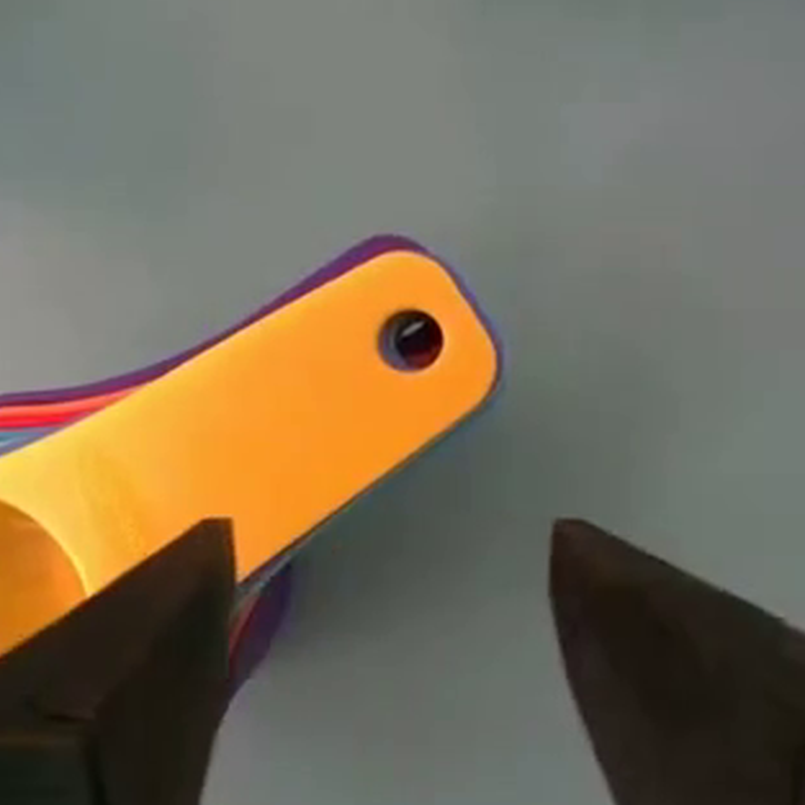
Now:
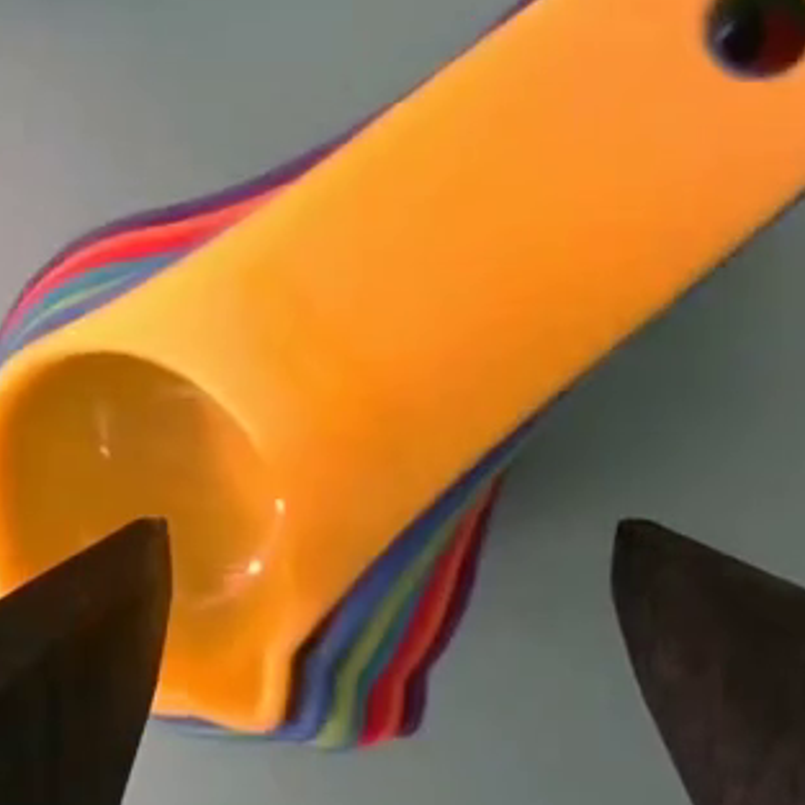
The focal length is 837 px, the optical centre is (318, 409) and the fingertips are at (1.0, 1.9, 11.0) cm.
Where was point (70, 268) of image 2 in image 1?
out of view
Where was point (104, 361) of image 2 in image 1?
out of view
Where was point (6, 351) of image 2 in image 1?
out of view
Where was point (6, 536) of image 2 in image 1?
out of view
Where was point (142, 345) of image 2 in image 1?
[10, 496]
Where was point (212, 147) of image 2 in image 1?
[71, 350]
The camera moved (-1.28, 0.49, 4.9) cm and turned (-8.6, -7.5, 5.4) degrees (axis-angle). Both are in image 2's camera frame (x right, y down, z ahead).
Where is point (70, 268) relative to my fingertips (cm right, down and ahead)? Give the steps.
Match in image 1: out of view, so can't triangulate
Depth by eye ≈ 11.1 cm
Right of the camera = (x - centre x) × depth / focal length = (70 - 318) × 11.1 / 837 = -3.3 cm
Down from the camera = (y - centre y) × depth / focal length = (268 - 409) × 11.1 / 837 = -1.9 cm
Offset = (right, down, depth) - fingertips = (-3.3, -1.9, 11.1) - (1.0, 1.9, 11.0) = (-4.3, -3.8, 0.1) cm
Between the fingers? no
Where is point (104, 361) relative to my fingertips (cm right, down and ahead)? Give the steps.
Match in image 1: out of view, so can't triangulate
Depth by eye ≈ 10.0 cm
Right of the camera = (x - centre x) × depth / focal length = (104 - 318) × 10.0 / 837 = -2.6 cm
Down from the camera = (y - centre y) × depth / focal length = (361 - 409) × 10.0 / 837 = -0.6 cm
Offset = (right, down, depth) - fingertips = (-2.6, -0.6, 10.0) - (1.0, 1.9, 11.0) = (-3.6, -2.5, -1.0) cm
Between the fingers? no
